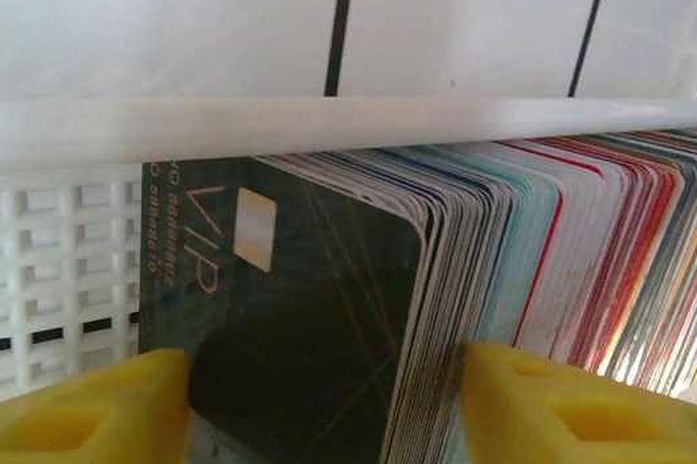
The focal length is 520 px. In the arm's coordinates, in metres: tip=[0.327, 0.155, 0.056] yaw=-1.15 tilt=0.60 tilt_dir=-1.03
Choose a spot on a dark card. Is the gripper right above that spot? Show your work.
Dark card: pixel (298, 347)
Spot straight below the gripper: (322, 372)
Error right in the picture ≈ -0.010 m
Error up in the picture ≈ 0.015 m
Picture right, in the arm's axes = (cos(yaw), sin(yaw)) = (cos(-1.15), sin(-1.15)) = (0.408, -0.913)
Picture up, in the arm's axes = (-sin(yaw), cos(yaw)) = (0.913, 0.408)
Move = error right · picture right + error up · picture up = -0.010 · (0.408, -0.913) + 0.015 · (0.913, 0.408) = (0.010, 0.015) m
Goal = tip + move = (0.327, 0.155) + (0.010, 0.015) = (0.337, 0.170) m
Length of the move = √(0.010² + 0.015²) = 0.018 m
Lined up (within 0.02 m)? 0.018 < 0.02, so yes
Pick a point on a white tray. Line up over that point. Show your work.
White tray: pixel (20, 241)
Spot straight below the gripper: (322, 372)
Error right in the picture ≈ -0.040 m
Error up in the picture ≈ 0.020 m
Picture right, in the arm's axes = (cos(yaw), sin(yaw)) = (cos(-1.15), sin(-1.15)) = (0.408, -0.913)
Picture up, in the arm's axes = (-sin(yaw), cos(yaw)) = (0.913, 0.408)
Move = error right · picture right + error up · picture up = -0.040 · (0.408, -0.913) + 0.020 · (0.913, 0.408) = (0.002, 0.045) m
Goal = tip + move = (0.327, 0.155) + (0.002, 0.045) = (0.329, 0.200) m
Length of the move = √(0.002² + 0.045²) = 0.045 m
Lined up already (within 0.02 m)? 0.045 ≥ 0.02, so no
